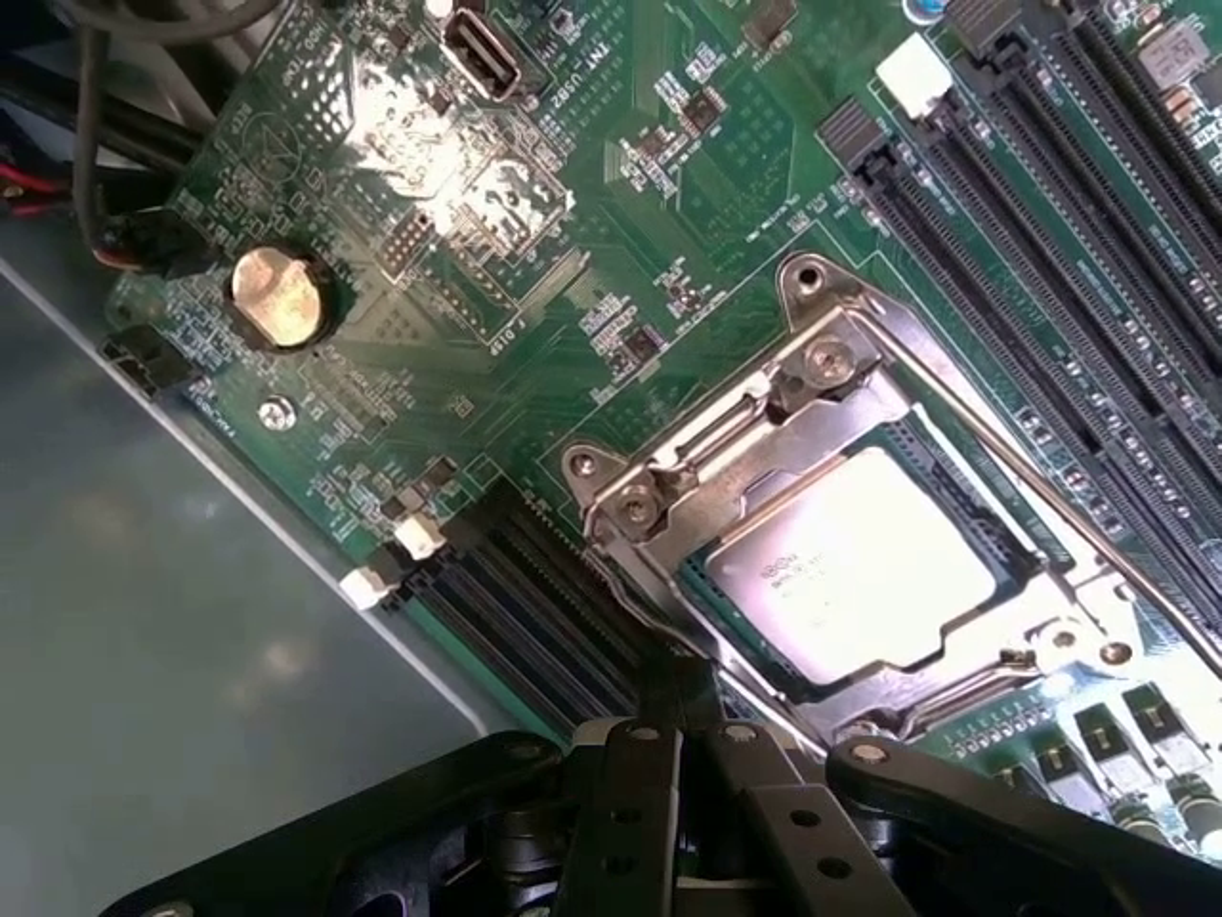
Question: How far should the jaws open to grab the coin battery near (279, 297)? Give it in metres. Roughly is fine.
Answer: Close to 0.02 metres.

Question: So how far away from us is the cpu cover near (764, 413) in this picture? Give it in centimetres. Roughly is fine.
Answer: I'd estimate 13 centimetres.

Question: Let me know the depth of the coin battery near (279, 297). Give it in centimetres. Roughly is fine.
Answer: That's 15 centimetres.

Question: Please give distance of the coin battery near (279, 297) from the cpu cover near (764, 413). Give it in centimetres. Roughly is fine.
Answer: It's about 10 centimetres.

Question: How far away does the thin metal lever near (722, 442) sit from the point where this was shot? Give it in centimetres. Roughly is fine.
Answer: That's 14 centimetres.

